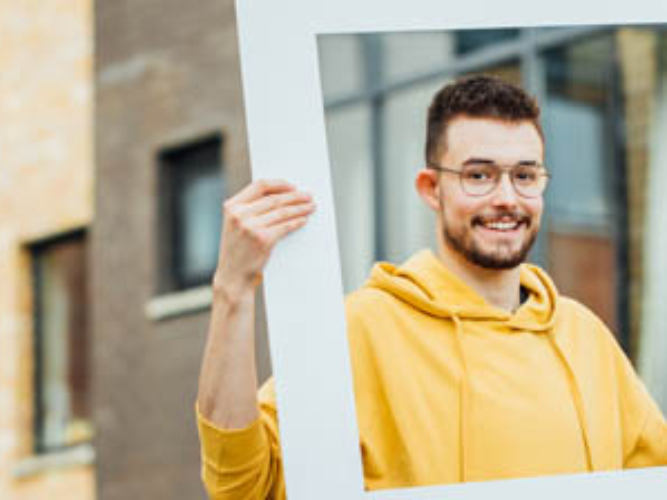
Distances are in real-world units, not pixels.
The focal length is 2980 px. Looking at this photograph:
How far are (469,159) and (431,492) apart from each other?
57 centimetres

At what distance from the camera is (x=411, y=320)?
5.19 meters

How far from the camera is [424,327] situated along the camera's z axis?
5.18m

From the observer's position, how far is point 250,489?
5047 millimetres

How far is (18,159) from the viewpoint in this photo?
2071cm

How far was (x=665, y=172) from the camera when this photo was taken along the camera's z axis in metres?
15.0

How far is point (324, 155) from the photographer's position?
5.19m

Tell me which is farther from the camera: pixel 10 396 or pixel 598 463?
pixel 10 396

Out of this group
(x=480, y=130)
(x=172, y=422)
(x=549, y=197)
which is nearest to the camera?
(x=480, y=130)

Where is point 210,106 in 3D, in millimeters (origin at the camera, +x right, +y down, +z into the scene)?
(-766, -898, 18598)

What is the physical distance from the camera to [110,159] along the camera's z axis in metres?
19.6

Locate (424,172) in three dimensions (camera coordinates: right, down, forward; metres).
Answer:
(0.16, -0.13, 5.18)

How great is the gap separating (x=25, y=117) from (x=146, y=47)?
173 cm

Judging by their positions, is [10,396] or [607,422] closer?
[607,422]

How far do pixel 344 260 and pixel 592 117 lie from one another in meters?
1.98

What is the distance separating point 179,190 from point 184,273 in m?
0.54

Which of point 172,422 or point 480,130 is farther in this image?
point 172,422

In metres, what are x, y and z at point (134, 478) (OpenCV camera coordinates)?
(-1.27, 1.46, 19.03)

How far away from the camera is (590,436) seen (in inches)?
205

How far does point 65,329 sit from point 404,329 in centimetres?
1549

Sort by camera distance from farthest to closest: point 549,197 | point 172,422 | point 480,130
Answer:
point 172,422 → point 549,197 → point 480,130

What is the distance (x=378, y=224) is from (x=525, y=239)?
1134 centimetres

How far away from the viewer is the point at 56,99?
66.8 ft
